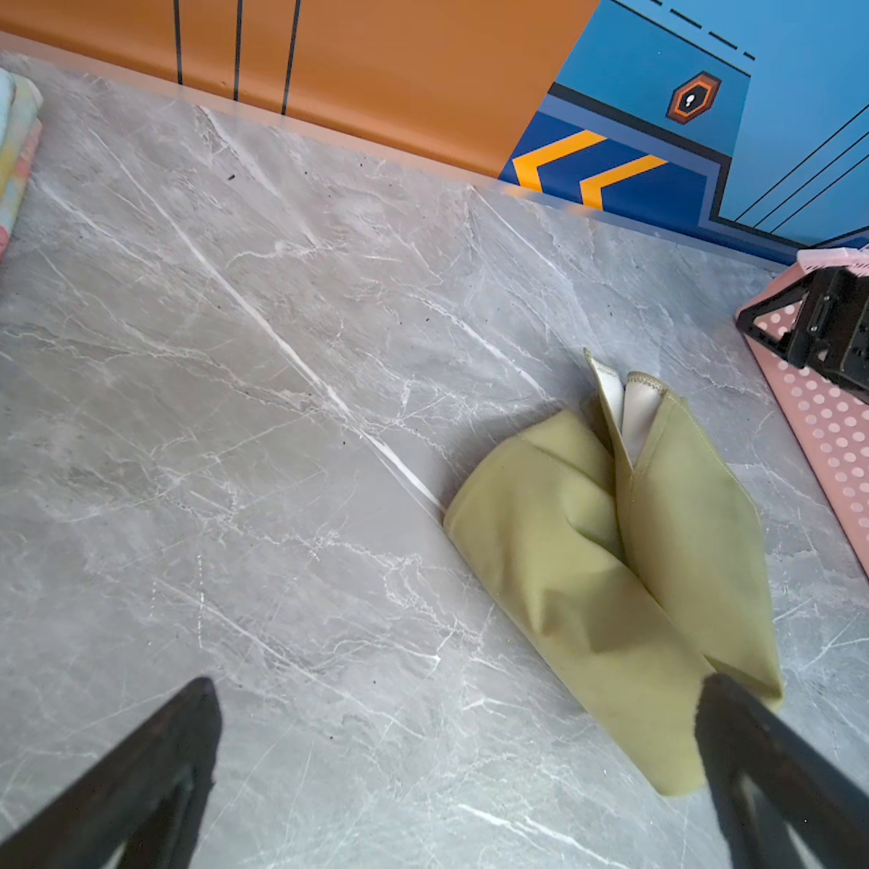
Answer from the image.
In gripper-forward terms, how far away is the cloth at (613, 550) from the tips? 7.6 inches
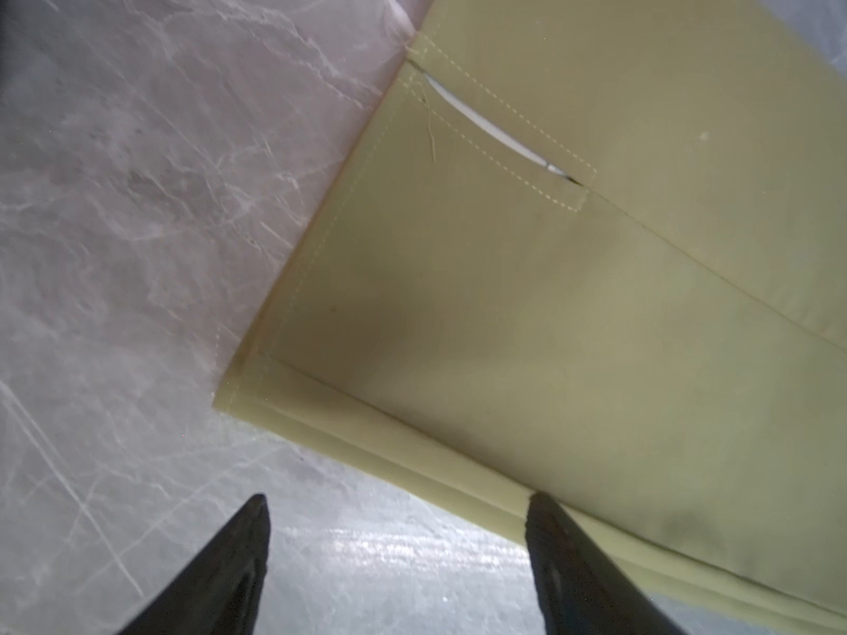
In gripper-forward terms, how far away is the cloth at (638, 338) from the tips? 2.9 inches
